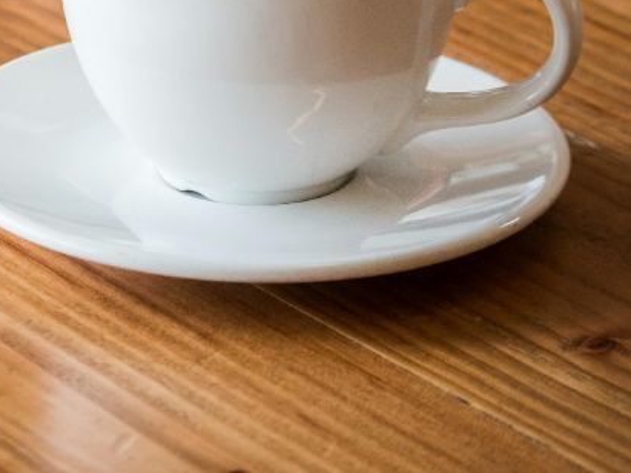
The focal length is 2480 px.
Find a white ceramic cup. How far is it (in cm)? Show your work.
Position in the image: (289, 51)
Opposite edges: (77, 51), (579, 46)
Apparent span = sqrt((579 - 77)**2 + (51 - 46)**2) = 502 px
True span ~ 12.1 cm
Depth = focal length * true span / apparent span = 2480 * 12.1 / 502 = 59.8 cm
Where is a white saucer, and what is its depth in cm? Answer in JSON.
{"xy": [180, 234], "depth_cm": 59.1}
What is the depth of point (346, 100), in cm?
59.4
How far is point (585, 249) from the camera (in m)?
0.607
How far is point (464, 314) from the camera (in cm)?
58.0
